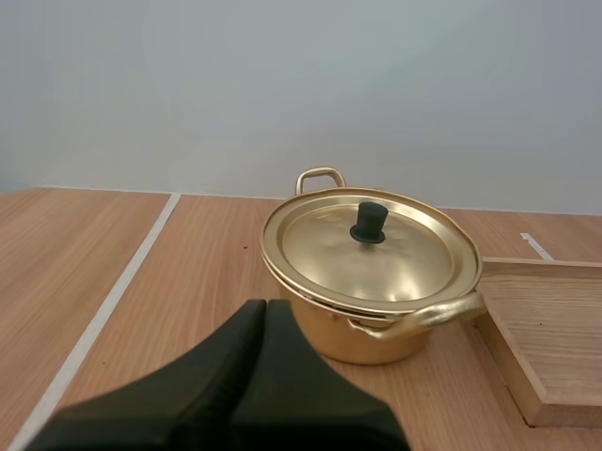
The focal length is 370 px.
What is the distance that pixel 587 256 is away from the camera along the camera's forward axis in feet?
1.390

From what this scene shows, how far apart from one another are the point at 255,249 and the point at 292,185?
5.02 inches

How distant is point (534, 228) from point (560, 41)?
0.221m

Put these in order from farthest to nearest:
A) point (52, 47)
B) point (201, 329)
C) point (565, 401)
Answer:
point (52, 47) > point (201, 329) > point (565, 401)

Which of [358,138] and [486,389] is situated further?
[358,138]

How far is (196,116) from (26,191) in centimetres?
25.3

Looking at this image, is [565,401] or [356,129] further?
[356,129]

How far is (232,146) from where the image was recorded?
460 millimetres

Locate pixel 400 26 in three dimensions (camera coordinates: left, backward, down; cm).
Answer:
(-9.9, -38.8, -21.0)

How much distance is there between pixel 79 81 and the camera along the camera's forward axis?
0.415 m

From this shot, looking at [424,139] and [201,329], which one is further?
[424,139]

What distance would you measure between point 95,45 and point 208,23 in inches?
5.04

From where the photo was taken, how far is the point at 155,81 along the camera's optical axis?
0.416 m

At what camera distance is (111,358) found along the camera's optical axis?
265 mm

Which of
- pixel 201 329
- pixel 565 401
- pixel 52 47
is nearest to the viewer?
pixel 565 401

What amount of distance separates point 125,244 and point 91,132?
166 mm

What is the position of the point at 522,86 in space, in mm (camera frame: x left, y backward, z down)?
(-251, -422, -159)

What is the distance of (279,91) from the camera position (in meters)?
0.424

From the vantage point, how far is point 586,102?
433 millimetres

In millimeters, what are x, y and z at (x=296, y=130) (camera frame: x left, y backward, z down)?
(13, -449, -114)

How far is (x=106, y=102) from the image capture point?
429mm

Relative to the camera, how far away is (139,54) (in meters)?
0.400

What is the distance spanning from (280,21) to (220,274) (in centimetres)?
27.2
